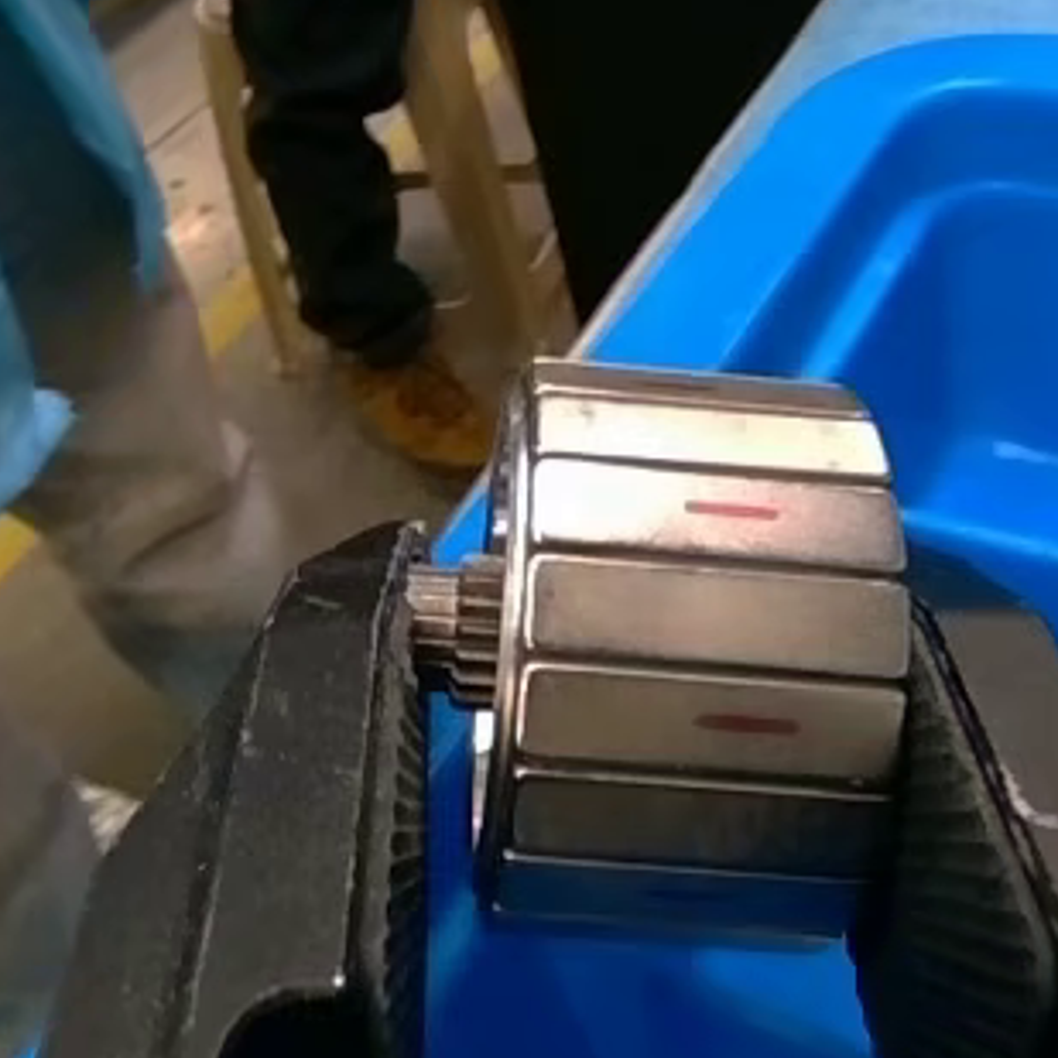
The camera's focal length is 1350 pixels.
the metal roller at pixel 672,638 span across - 30 mm.
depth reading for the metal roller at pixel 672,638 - 78 mm.
